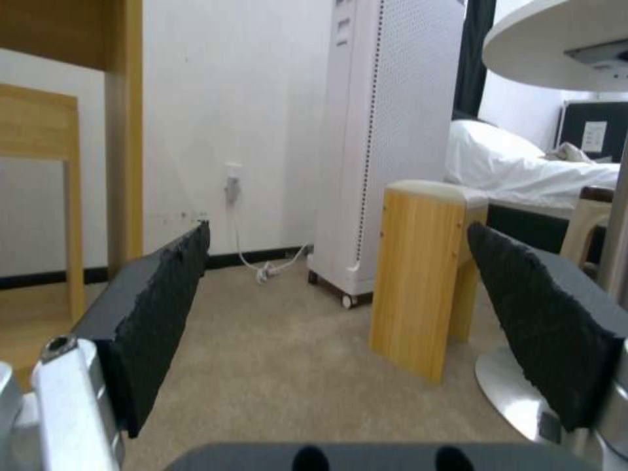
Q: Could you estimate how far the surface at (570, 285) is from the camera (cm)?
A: 8 centimetres
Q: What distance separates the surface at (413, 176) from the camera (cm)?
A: 132 centimetres
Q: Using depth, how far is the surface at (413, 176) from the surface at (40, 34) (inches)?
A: 48 inches
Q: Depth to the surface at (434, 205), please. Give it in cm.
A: 86 centimetres
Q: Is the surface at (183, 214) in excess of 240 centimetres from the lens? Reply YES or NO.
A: NO
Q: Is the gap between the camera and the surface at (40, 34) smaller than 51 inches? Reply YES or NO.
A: YES
